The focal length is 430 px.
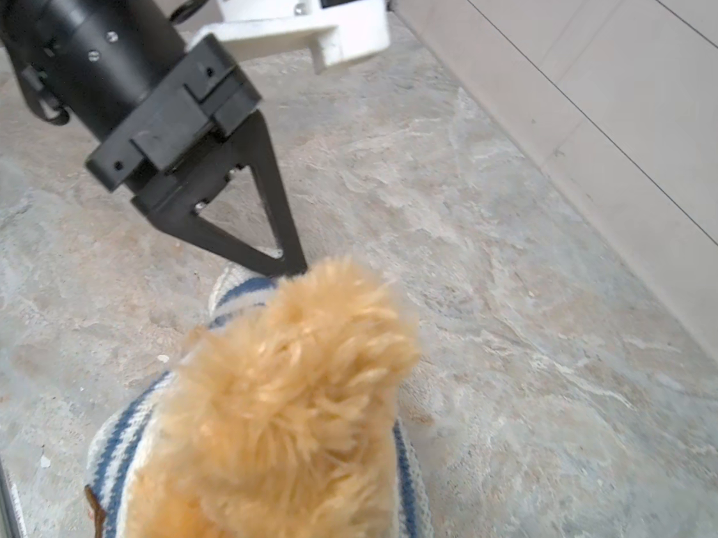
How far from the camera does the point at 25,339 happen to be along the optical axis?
0.306m

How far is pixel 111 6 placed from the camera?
156 mm

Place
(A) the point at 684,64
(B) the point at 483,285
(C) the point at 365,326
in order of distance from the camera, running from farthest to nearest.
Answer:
1. (A) the point at 684,64
2. (B) the point at 483,285
3. (C) the point at 365,326

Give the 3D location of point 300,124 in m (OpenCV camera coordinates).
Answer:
(-0.081, -0.170, 0.564)

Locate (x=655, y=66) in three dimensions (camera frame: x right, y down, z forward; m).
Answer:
(0.333, -0.215, 0.594)

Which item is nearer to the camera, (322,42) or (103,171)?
(103,171)

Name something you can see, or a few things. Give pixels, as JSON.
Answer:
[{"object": "shirt", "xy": [119, 448]}]

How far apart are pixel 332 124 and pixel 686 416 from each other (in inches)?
20.05

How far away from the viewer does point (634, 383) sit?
1.708ft

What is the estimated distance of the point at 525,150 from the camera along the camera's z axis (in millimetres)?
730

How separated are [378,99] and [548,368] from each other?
1.314 feet

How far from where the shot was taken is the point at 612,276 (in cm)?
61.0

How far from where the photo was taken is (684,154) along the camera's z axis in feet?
1.948

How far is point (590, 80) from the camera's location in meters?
0.647

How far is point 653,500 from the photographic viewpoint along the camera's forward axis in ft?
1.462

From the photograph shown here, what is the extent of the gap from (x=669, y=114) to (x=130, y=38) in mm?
624

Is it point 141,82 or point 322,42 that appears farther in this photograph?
point 322,42

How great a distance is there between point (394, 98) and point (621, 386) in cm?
44.7
